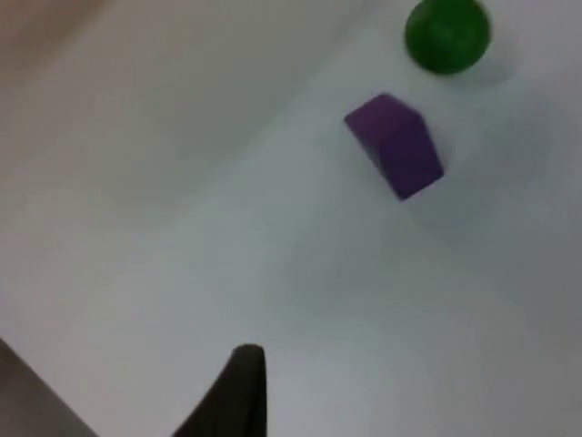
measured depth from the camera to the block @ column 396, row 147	28.7 cm
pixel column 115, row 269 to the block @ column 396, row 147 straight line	16.6 cm
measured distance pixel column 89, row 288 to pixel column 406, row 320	17.4 cm
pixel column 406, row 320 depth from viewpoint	29.6 cm
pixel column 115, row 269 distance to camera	30.9 cm
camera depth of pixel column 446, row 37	28.1 cm
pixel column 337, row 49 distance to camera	32.1 cm
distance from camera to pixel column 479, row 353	29.2 cm
